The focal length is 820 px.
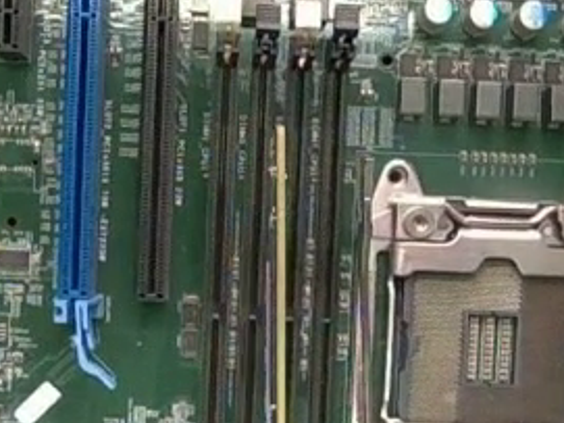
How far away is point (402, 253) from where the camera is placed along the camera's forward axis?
0.747ft

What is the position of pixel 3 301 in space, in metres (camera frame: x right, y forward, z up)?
(-0.078, 0.224, -0.025)

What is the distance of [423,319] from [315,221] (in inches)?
1.61

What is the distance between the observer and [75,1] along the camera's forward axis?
0.719ft

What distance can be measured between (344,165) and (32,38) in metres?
0.09

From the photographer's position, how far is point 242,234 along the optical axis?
228mm

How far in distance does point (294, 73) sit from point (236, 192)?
36 mm

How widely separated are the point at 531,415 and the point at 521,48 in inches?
4.06

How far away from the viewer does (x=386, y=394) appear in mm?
228

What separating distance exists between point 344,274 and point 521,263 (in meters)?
0.05

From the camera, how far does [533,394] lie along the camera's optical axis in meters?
0.23

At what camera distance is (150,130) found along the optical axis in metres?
0.22

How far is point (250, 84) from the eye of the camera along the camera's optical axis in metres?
0.23

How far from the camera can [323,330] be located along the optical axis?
0.750ft

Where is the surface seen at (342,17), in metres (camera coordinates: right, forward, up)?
(0.015, 0.214, 0.050)

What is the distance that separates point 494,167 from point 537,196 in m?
0.01

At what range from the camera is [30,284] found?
0.737 ft

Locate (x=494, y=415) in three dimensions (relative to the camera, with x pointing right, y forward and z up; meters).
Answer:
(0.059, 0.231, -0.057)
